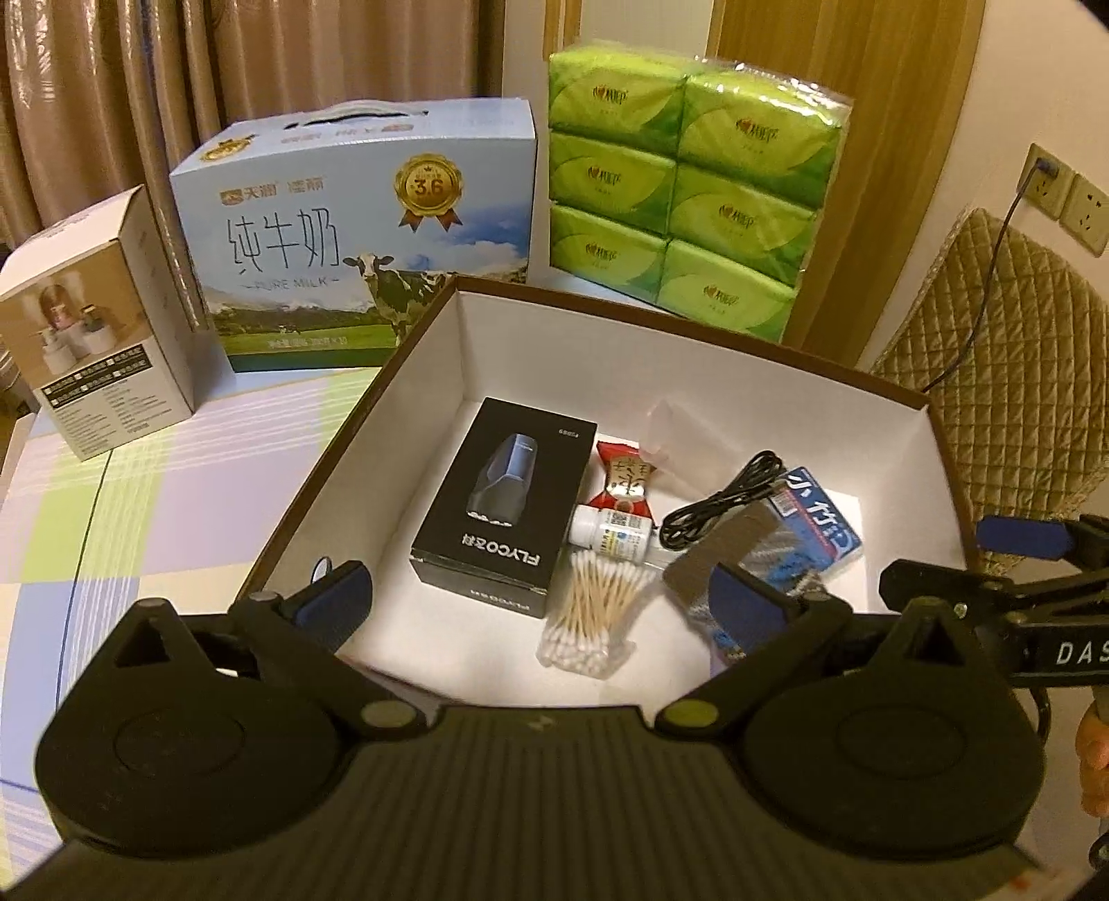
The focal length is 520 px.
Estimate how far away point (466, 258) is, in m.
0.36
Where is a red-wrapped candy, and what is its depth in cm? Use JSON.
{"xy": [626, 478], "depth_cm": 33.5}
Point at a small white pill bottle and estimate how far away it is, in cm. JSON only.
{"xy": [609, 534], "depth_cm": 29.9}
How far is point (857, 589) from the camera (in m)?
0.31
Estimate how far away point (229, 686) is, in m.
0.06
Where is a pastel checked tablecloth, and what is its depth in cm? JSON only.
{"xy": [160, 443], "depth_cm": 35.6}
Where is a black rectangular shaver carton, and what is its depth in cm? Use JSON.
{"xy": [504, 502], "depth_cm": 29.6}
